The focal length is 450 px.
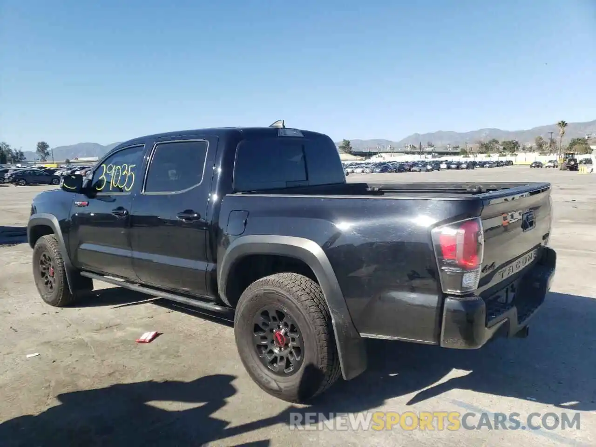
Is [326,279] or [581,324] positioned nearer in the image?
[326,279]

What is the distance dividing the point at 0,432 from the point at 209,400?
1.31 m

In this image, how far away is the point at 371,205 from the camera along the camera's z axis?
272cm

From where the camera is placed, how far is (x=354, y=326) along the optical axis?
9.26ft

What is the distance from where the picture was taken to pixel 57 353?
4.06 meters

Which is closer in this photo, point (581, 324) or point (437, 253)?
point (437, 253)

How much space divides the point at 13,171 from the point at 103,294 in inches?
1953

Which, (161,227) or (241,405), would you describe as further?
(161,227)

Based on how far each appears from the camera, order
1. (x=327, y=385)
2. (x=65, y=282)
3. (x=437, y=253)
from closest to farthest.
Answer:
(x=437, y=253) < (x=327, y=385) < (x=65, y=282)

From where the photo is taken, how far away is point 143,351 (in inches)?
161

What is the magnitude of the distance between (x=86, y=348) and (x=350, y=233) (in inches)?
114

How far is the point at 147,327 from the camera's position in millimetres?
4703

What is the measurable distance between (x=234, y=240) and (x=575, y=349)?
312 centimetres

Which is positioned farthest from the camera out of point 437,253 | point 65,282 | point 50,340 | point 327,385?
point 65,282

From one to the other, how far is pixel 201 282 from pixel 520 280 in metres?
2.45

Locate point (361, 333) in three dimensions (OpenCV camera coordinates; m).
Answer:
(0.39, 0.69, 2.82)

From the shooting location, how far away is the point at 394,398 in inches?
127

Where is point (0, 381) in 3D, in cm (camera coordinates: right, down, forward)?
(-233, 124, 354)

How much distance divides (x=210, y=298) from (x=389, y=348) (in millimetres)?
1684

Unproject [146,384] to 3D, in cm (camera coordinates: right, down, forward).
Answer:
(-116, 124, 347)

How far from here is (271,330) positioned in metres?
3.27

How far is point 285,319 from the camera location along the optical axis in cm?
314

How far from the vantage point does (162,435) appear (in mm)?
2824
